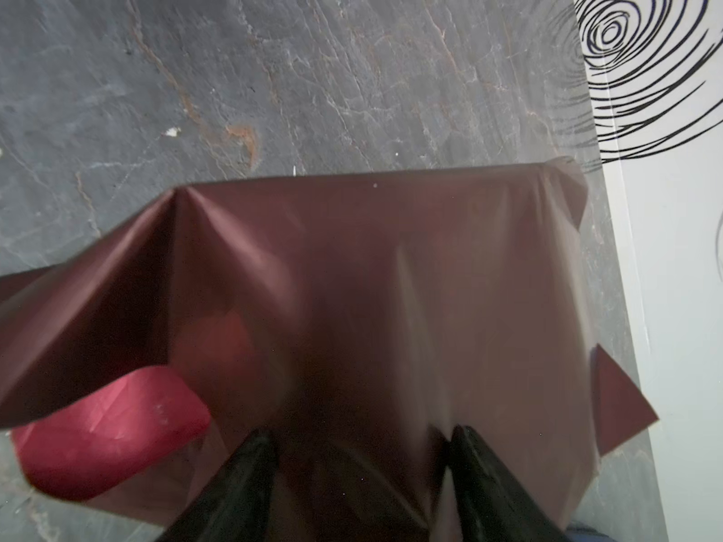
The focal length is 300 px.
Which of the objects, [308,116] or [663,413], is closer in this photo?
[308,116]

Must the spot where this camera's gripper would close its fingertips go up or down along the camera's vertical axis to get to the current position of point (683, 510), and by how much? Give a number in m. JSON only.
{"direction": "down", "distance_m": 0.274}

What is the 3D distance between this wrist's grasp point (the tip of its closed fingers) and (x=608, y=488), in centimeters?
40.5

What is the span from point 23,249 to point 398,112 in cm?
18.8

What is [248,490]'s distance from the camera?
68 mm

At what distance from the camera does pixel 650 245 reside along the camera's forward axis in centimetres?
40.3

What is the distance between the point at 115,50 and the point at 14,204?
0.06 meters

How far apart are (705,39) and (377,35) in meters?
0.40

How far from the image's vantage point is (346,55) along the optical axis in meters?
0.17

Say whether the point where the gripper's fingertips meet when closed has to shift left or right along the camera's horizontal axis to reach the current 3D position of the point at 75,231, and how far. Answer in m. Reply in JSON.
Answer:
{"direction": "left", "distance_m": 0.102}

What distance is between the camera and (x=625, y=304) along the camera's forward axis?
397 millimetres

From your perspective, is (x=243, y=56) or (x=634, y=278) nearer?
(x=243, y=56)

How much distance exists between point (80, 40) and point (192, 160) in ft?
0.17

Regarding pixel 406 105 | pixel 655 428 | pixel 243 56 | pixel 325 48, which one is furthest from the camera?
pixel 655 428

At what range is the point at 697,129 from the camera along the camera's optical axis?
0.35 metres

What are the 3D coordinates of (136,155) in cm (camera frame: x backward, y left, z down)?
(-11.8, 8.8, -4.2)

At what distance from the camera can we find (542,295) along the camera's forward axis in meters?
0.12

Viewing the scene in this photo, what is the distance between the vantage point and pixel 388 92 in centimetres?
19.1

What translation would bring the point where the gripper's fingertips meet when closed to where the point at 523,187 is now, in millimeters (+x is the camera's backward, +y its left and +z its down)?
(-30, -66, -82)

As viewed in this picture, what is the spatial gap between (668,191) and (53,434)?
0.58 m

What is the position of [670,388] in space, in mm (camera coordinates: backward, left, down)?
(-420, -429, 152)

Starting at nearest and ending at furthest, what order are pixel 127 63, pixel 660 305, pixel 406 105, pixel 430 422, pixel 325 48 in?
pixel 430 422, pixel 127 63, pixel 325 48, pixel 406 105, pixel 660 305

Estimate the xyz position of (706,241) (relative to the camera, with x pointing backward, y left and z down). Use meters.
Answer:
(-0.363, -0.415, -0.033)

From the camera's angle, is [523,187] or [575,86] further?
[575,86]

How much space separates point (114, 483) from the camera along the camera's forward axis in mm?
107

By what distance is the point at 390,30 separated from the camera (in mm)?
196
